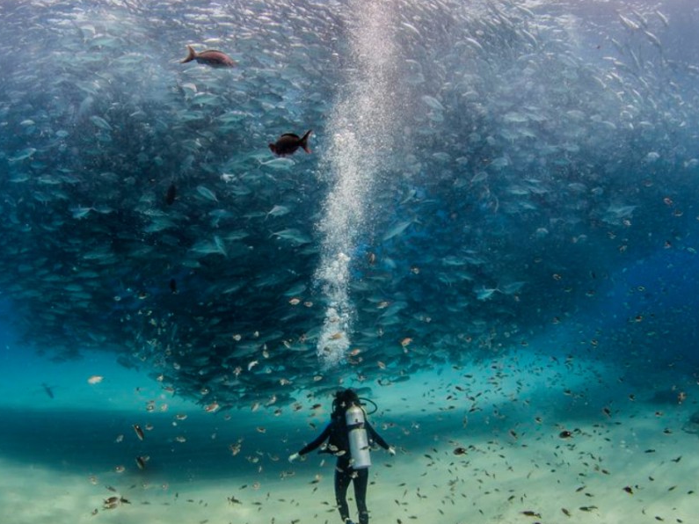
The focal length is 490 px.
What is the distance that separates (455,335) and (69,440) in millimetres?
14553

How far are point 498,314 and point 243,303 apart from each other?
42.6 ft

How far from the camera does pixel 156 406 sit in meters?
26.2

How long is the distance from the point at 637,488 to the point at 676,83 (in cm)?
1341

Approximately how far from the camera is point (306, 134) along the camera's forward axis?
512 centimetres

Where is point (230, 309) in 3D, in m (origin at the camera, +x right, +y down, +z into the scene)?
(-3.66, 1.47, 14.78)

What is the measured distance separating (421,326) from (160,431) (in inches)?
404

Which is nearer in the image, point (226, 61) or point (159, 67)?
point (226, 61)

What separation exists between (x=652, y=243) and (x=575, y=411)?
9964 mm

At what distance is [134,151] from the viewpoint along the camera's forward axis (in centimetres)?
1244

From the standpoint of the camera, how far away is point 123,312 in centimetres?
1866

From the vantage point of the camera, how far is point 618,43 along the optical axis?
1575 centimetres

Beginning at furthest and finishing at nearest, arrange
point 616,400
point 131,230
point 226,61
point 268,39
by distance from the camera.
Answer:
1. point 616,400
2. point 131,230
3. point 268,39
4. point 226,61

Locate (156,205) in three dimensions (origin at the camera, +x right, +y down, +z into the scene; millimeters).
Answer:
(-5316, -1560, 13069)

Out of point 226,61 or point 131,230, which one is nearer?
point 226,61

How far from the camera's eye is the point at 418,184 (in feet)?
52.6

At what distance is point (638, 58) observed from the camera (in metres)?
16.3

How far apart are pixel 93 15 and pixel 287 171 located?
6444 mm

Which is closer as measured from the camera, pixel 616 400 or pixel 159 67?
pixel 159 67

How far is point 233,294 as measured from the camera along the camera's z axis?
48.5ft

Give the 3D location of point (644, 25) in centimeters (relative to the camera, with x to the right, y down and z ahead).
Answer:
(865, -699, 1548)

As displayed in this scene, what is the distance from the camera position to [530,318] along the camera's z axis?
26374 mm

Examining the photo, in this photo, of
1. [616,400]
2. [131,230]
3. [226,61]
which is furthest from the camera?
[616,400]
